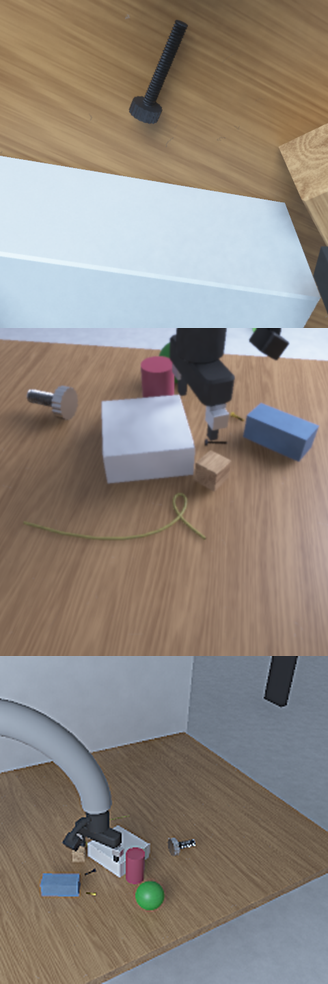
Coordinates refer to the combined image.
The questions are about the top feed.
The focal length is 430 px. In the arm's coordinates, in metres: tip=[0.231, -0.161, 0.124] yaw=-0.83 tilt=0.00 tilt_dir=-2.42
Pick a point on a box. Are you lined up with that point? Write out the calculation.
Box: pixel (97, 251)
Spot straight below the gripper: (135, 147)
Gap right in the image ≈ -0.008 m
Gap up in the image ≈ -0.010 m
Image right, in the arm's axes = (cos(yaw), sin(yaw)) = (cos(-0.83), sin(-0.83)) = (0.675, -0.738)
Image up, in the arm's axes = (-sin(yaw), cos(yaw)) = (0.738, 0.675)
Move = gap right * image right + gap up * image up = -0.008 * (0.675, -0.738) + (-0.010) * (0.738, 0.675) = (-0.013, -0.001) m
New position = tip + move = (0.231, -0.161) + (-0.013, -0.001) = (0.218, -0.162) m
Distance to move = sqrt((-0.013)^2 + (-0.001)^2) = 0.013 m
Lined up (within 0.02 m)? 0.013 < 0.02, so yes
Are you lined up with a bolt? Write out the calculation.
Bolt: pixel (148, 103)
Spot straight below the gripper: (135, 147)
Gap right in the image ≈ 0.005 m
Gap up in the image ≈ 0.019 m
Image right, in the arm's axes = (cos(yaw), sin(yaw)) = (cos(-0.83), sin(-0.83)) = (0.675, -0.738)
Image up, in the arm's axes = (-sin(yaw), cos(yaw)) = (0.738, 0.675)
Move = gap right * image right + gap up * image up = 0.005 * (0.675, -0.738) + 0.019 * (0.738, 0.675) = (0.017, 0.009) m
New position = tip + move = (0.231, -0.161) + (0.017, 0.009) = (0.248, -0.152) m
Distance to move = sqrt(0.017^2 + 0.009^2) = 0.019 m
Lined up (within 0.02 m)? 0.019 < 0.02, so yes
